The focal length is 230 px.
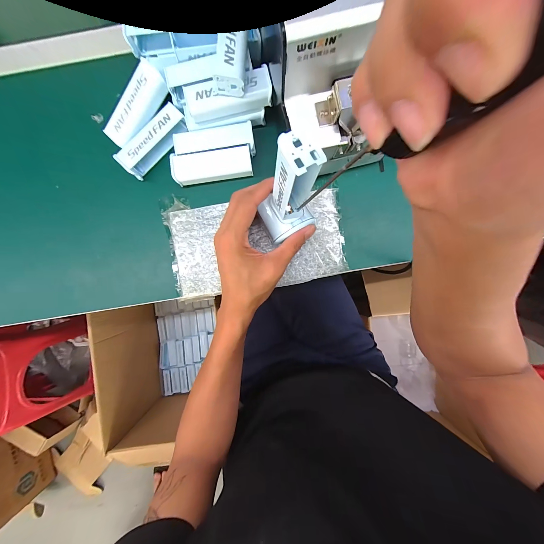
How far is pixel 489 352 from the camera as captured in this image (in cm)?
19.9

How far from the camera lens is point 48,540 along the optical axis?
1041 mm

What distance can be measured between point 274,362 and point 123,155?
40.8cm

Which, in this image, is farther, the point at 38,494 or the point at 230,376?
the point at 38,494

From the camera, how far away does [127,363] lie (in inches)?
29.20

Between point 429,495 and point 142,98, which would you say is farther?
point 142,98

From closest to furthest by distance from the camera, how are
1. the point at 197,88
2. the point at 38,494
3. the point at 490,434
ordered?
the point at 490,434
the point at 197,88
the point at 38,494

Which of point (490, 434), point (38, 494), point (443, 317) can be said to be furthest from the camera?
point (38, 494)

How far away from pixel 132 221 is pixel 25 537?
1421mm

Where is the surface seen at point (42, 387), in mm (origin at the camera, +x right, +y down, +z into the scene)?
(-1014, 511, 1014)

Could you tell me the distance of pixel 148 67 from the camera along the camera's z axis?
0.268m

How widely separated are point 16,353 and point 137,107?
83.8 centimetres

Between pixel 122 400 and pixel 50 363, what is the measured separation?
2.218 feet

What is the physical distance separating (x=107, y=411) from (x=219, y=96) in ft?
2.689

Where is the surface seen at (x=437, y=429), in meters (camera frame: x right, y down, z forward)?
(0.169, 0.161, 0.235)

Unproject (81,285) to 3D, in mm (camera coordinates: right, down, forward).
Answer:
(-622, 43, 750)

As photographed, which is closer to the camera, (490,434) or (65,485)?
(490,434)

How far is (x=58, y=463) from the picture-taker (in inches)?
39.92

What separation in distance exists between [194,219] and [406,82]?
0.942 ft

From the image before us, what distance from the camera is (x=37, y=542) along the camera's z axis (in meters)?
1.011

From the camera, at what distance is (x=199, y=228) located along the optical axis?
1.028 feet

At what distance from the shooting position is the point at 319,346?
426 millimetres

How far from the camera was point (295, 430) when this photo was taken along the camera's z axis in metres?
0.302
